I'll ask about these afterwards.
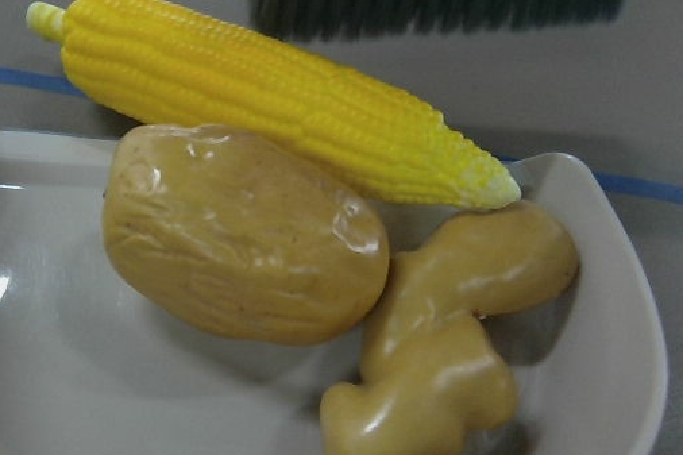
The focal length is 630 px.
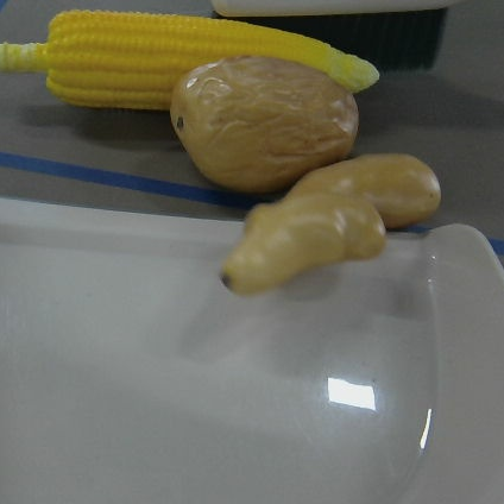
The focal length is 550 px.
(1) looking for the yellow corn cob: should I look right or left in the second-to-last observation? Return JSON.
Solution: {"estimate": "left"}
